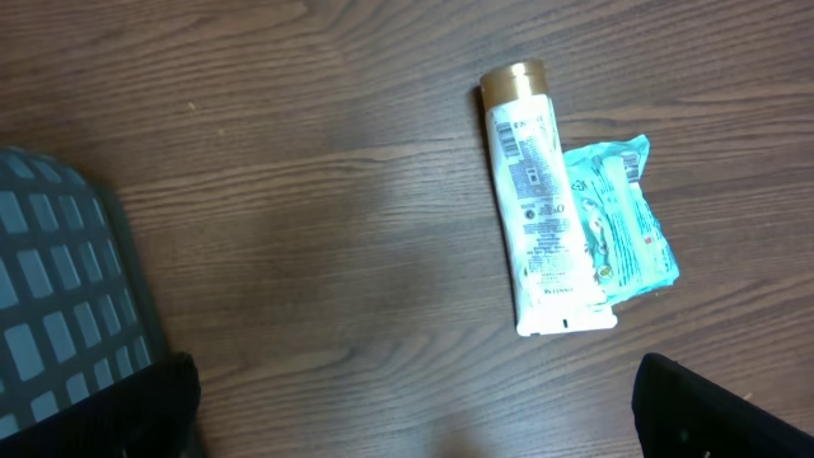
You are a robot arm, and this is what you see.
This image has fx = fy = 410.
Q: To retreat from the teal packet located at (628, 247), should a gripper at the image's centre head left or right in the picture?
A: Left.
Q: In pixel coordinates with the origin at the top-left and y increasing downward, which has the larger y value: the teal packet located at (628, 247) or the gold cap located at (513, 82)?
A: The teal packet.
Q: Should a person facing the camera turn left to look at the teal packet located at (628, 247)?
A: Yes.
